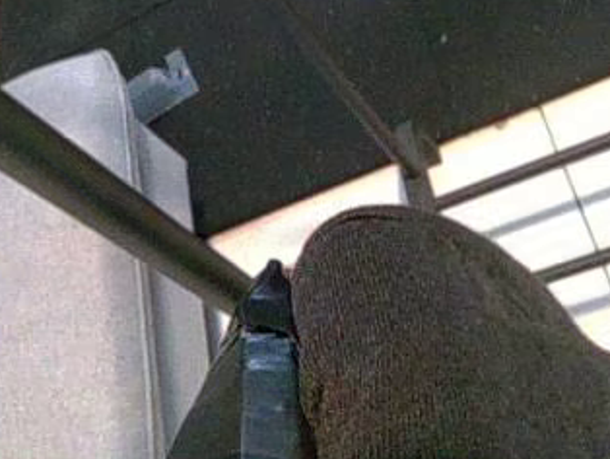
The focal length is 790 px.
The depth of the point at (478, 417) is 75mm.
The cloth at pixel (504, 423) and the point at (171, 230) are 207mm apart.
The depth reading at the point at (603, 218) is 770mm.
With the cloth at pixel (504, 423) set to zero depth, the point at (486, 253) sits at 29mm.
